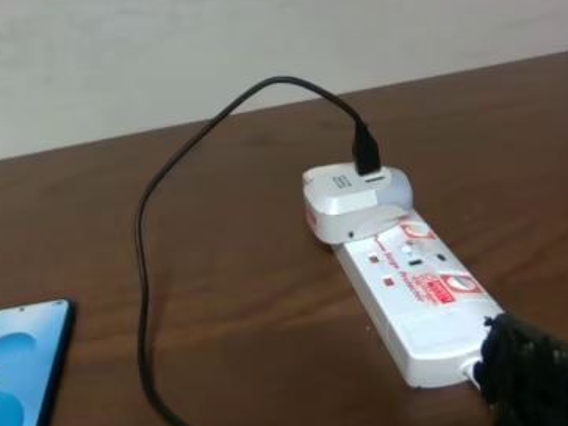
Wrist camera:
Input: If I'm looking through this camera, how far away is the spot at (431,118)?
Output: The spot at (431,118) sits about 54.5 cm away.
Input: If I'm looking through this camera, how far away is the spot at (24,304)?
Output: The spot at (24,304) sits about 35.0 cm away.
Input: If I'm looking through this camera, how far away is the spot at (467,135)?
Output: The spot at (467,135) sits about 51.1 cm away.
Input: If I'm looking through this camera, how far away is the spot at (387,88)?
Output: The spot at (387,88) sits about 61.6 cm away.
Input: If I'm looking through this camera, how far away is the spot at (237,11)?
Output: The spot at (237,11) sits about 53.9 cm away.
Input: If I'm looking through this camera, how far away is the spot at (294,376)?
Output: The spot at (294,376) sits about 29.3 cm away.
